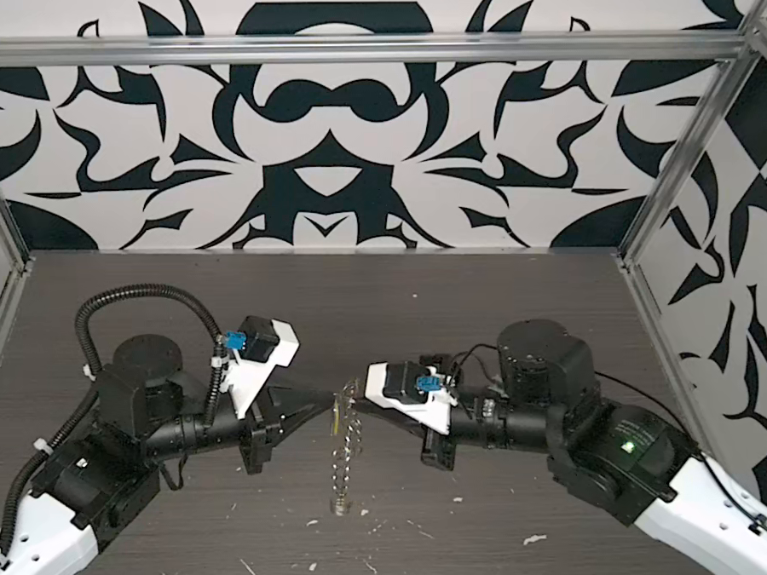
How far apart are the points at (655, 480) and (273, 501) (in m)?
0.56
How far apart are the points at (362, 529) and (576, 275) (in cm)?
67.3
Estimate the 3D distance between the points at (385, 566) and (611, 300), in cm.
68.4
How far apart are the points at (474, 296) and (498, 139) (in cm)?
28.2
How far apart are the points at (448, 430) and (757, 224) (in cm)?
68.7
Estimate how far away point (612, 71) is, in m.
1.00
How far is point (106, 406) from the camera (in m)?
0.53
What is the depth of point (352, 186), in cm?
115.6
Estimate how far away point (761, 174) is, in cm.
94.0
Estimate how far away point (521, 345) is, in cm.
51.8
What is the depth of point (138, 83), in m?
1.01
